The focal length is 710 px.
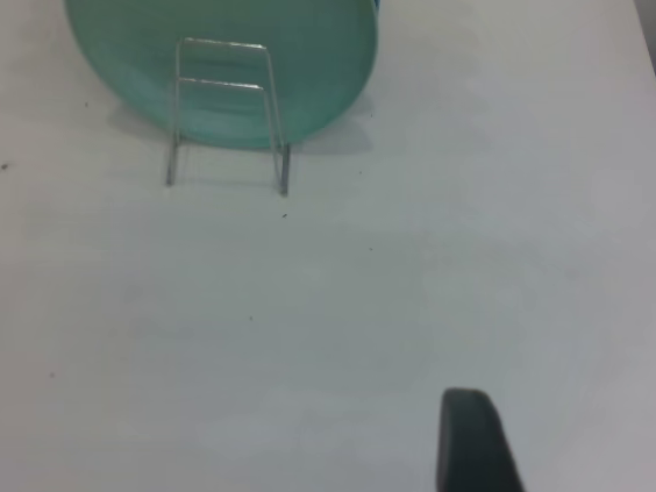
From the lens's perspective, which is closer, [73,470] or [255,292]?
[73,470]

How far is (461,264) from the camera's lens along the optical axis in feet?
1.655

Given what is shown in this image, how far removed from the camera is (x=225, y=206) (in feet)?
1.698

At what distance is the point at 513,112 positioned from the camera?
589mm

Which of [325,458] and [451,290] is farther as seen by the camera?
[451,290]

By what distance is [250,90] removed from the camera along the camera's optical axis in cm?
53.0

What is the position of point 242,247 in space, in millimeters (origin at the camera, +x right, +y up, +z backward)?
(-60, -1, -499)

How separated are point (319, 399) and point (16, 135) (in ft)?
1.009

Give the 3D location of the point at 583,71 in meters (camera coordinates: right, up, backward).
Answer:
(0.219, 0.150, -0.620)

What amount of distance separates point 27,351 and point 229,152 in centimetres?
20.5

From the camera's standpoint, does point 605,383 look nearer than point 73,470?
No

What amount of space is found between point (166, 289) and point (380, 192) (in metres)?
0.174

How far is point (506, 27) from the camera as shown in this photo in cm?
64.5

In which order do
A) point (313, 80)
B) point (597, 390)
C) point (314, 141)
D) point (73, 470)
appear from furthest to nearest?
1. point (314, 141)
2. point (313, 80)
3. point (597, 390)
4. point (73, 470)

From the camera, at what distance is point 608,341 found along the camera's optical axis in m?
0.480

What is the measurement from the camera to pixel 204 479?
16.14 inches

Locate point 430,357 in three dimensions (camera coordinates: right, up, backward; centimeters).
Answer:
(6.7, -7.3, -46.3)

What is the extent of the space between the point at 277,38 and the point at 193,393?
0.811 ft

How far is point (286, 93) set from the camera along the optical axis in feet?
1.723

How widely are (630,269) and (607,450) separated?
0.140m

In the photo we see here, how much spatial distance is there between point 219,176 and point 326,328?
148 mm

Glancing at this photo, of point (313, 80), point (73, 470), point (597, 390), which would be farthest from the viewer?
point (313, 80)

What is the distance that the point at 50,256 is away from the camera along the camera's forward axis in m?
0.484
